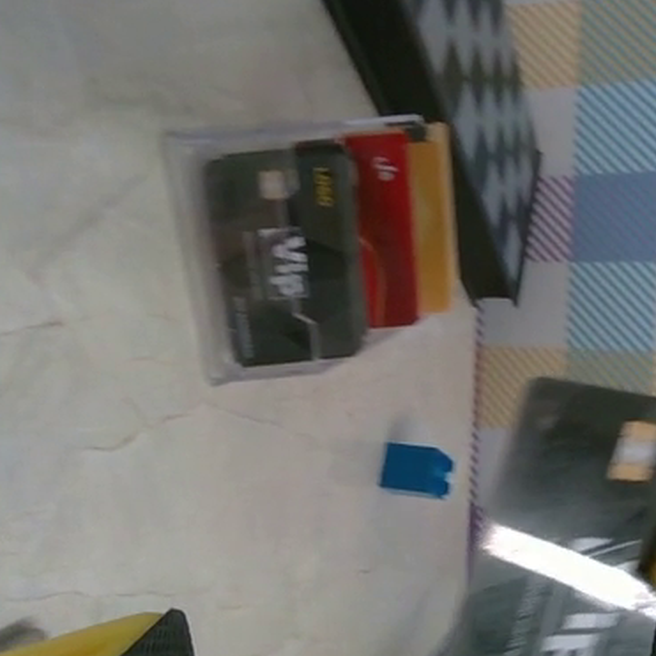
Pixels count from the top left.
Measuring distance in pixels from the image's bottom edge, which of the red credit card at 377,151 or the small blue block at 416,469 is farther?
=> The red credit card
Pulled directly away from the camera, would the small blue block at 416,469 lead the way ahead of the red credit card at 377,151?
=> Yes
